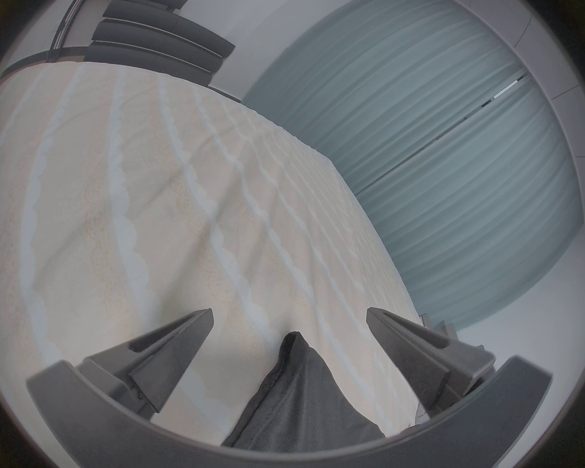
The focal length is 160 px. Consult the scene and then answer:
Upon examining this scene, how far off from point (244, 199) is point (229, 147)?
111 millimetres

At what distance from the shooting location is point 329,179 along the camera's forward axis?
63.8 centimetres

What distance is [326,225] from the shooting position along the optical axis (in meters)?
0.35

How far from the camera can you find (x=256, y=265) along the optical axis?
0.16m

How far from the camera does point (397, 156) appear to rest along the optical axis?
1.02 metres

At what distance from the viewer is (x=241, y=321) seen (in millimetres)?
119

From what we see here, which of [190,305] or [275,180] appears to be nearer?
[190,305]

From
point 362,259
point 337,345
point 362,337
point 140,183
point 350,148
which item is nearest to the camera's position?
point 140,183

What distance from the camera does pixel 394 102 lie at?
2.988 feet

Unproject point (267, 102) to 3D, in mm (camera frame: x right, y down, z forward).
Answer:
(-246, -1367, 1401)

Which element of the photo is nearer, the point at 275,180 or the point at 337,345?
the point at 337,345

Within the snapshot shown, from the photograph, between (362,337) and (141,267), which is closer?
(141,267)

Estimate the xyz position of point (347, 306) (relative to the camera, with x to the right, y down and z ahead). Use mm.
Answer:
(92, 119, 251)

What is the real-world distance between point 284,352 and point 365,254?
1.405ft

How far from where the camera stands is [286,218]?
0.25m

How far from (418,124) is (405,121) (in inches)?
4.08

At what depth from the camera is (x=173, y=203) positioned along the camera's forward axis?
123 mm

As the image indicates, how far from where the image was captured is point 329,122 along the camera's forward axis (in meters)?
1.18

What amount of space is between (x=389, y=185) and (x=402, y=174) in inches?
5.19

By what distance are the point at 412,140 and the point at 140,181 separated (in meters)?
1.46

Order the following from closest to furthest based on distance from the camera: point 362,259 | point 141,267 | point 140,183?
point 141,267, point 140,183, point 362,259

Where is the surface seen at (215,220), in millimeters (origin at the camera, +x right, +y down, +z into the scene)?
(-75, -13, 148)

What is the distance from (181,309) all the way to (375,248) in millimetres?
698
